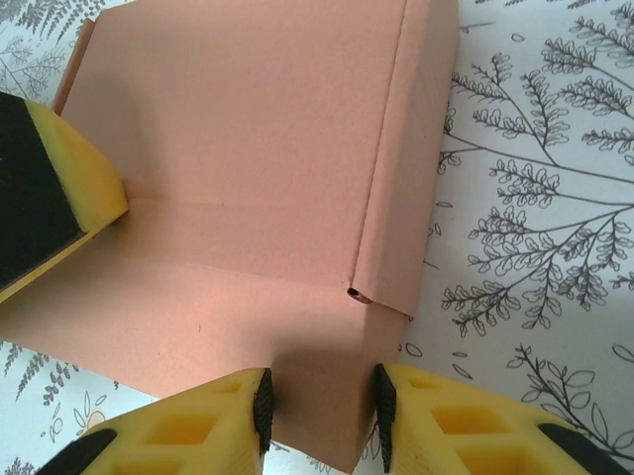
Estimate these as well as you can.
Measured against the claw, the salmon-pink paper box at <269, 131> lies left.
Looking through the wrist camera, the vertical separation between the gripper's forward line and the salmon-pink paper box at <269, 131> is 2 inches up.
